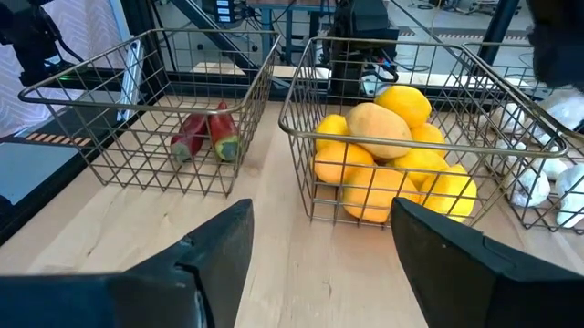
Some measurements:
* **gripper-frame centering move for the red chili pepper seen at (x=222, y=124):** left by 10.6 centimeters, down by 3.7 centimeters
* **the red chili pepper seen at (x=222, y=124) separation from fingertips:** 32.1 centimeters
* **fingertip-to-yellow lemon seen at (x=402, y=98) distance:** 29.4 centimeters
